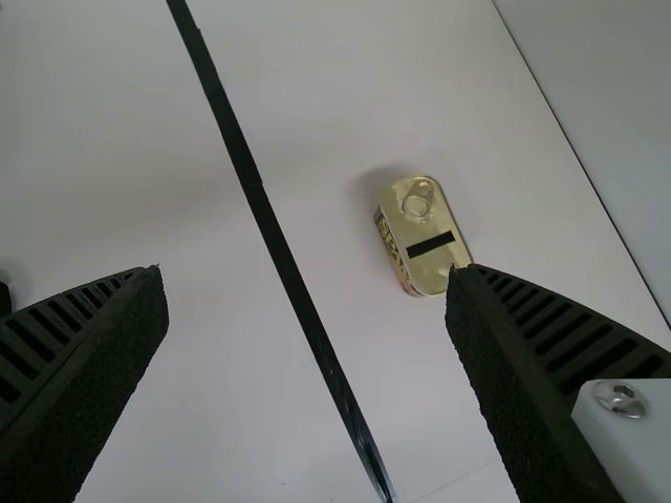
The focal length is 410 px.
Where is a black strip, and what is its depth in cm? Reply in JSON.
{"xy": [430, 245], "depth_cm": 34.1}
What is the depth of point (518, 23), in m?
0.421
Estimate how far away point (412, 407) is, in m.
0.362
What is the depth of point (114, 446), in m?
0.343
